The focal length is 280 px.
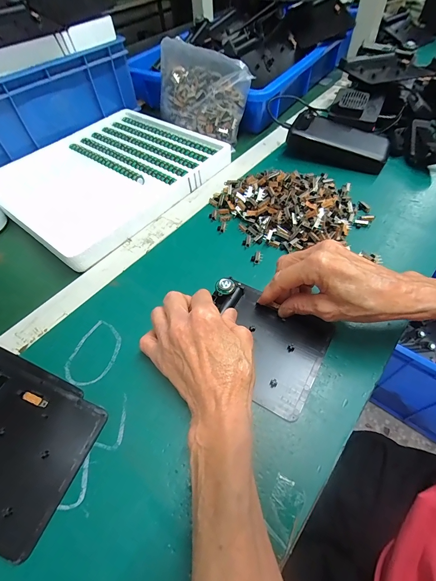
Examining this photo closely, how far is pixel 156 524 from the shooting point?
211 millimetres

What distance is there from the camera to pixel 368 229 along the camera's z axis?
371mm

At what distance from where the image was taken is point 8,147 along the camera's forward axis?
1.610 feet

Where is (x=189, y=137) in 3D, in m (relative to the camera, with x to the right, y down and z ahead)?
(-0.051, -0.277, 0.515)

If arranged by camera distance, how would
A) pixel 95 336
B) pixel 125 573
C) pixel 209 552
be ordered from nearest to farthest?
pixel 209 552
pixel 125 573
pixel 95 336

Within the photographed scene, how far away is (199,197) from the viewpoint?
0.437 meters

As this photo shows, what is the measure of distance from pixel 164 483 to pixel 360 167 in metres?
0.487

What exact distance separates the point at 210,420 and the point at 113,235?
0.899 ft

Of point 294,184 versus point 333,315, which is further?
point 294,184

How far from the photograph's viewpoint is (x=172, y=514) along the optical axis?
0.213m

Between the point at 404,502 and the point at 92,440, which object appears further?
the point at 404,502

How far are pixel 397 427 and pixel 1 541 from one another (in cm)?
104.3

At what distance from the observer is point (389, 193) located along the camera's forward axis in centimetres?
41.2

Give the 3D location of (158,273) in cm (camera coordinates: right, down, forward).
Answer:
(-7.4, -2.1, 35.6)

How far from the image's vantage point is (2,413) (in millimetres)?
246

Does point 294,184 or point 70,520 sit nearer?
point 70,520

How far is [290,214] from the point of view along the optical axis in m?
0.364

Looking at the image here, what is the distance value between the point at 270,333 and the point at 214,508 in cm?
15.8

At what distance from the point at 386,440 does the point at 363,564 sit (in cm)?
14.5

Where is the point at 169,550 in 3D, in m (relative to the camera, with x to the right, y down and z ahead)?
(-0.034, 0.184, 0.201)

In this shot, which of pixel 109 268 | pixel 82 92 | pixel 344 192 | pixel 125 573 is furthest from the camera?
pixel 82 92

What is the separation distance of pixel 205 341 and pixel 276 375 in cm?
8.6

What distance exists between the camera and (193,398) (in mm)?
227
